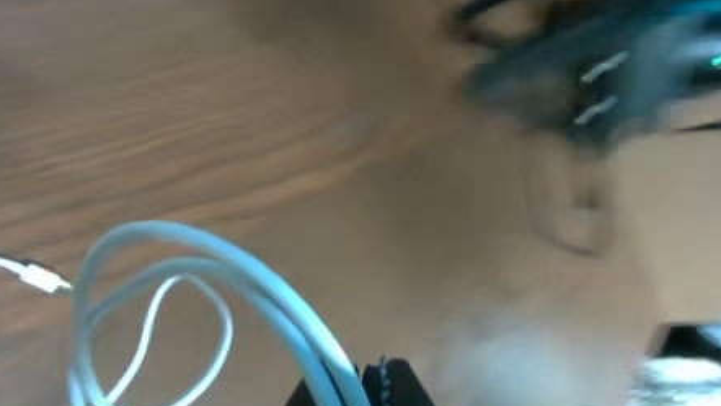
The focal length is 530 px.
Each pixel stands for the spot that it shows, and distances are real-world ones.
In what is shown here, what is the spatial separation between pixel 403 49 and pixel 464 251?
231 mm

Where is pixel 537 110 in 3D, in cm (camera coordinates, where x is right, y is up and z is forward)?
(8.5, 4.5, 25.4)

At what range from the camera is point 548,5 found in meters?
0.327

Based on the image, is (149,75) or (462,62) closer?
(149,75)

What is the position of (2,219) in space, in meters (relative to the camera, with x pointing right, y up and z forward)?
(-0.199, -0.009, 0.292)

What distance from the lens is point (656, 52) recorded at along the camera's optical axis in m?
0.228

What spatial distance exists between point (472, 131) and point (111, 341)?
18.09 inches

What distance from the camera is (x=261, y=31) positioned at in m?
0.454

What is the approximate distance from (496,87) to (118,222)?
242 millimetres

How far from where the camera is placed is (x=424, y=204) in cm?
54.0

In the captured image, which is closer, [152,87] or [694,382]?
[152,87]

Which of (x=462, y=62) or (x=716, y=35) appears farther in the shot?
(x=462, y=62)

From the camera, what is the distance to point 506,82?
0.818 ft

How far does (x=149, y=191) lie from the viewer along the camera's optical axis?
0.352 metres

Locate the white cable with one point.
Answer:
(263, 295)

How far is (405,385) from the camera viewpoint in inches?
3.20

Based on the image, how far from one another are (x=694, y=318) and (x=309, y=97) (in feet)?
2.527

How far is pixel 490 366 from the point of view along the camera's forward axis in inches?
21.41
